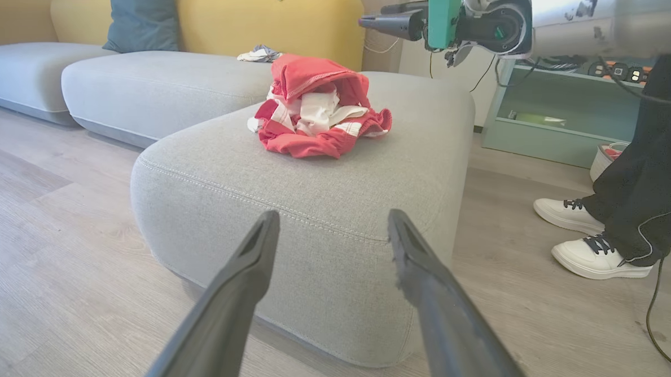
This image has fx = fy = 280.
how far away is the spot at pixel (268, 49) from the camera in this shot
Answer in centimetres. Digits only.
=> 121.0
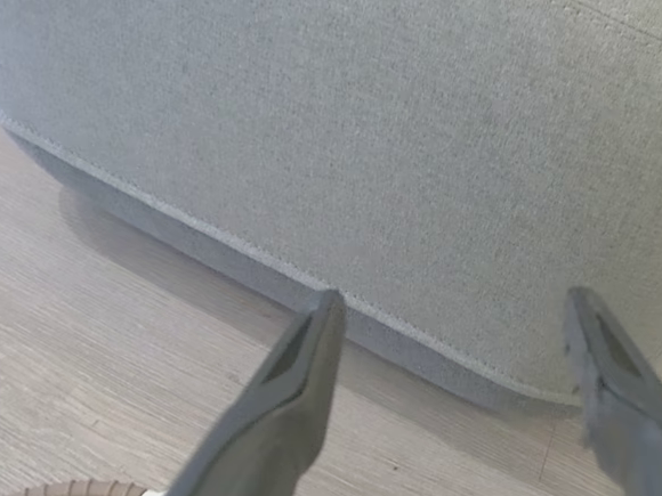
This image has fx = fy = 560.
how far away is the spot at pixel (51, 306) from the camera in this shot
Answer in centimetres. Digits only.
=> 50.7
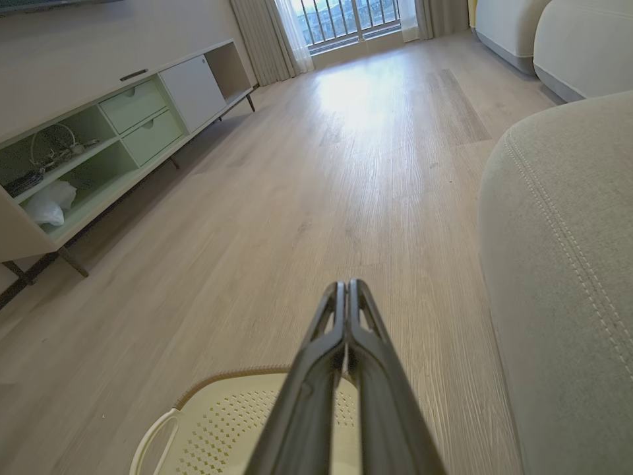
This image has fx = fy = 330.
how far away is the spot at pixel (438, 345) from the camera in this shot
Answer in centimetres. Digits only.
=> 57.8
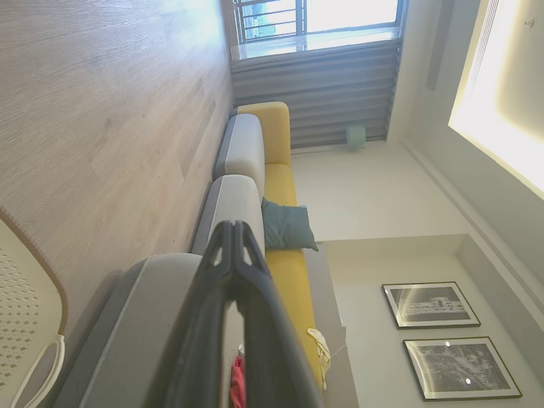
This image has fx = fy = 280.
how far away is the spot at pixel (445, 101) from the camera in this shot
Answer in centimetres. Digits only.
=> 328.3
